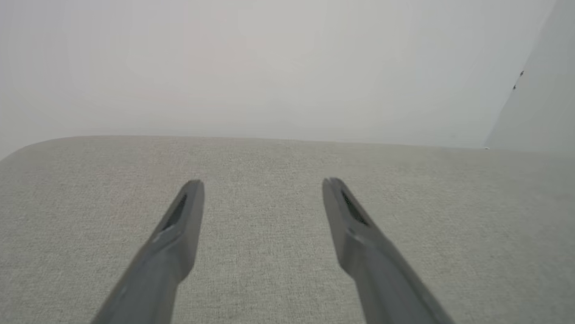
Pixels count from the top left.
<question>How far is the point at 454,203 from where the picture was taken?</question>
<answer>Around 380 millimeters.</answer>
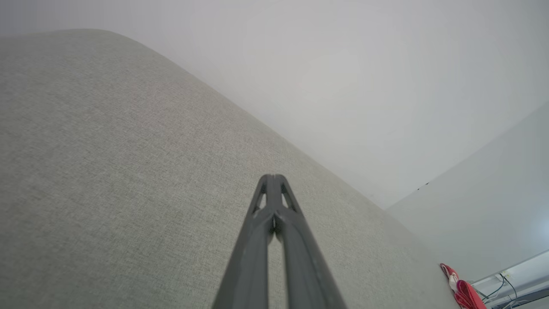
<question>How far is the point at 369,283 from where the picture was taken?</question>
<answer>Around 296 millimeters.</answer>
